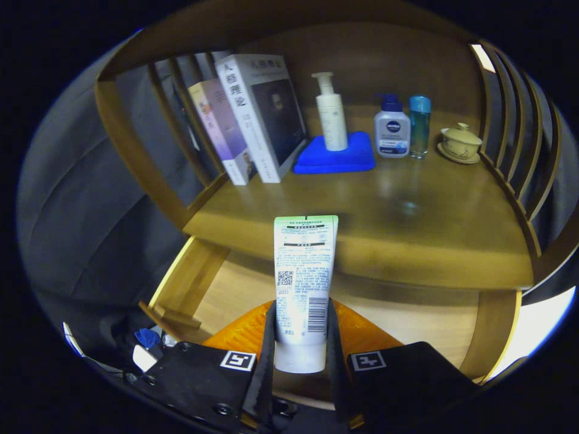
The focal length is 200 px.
depth to the books @ [253, 120]: 26cm
the open drawer @ [229, 289] z-depth: 33cm
depth reading for the pump bottle @ [332, 114]: 30cm
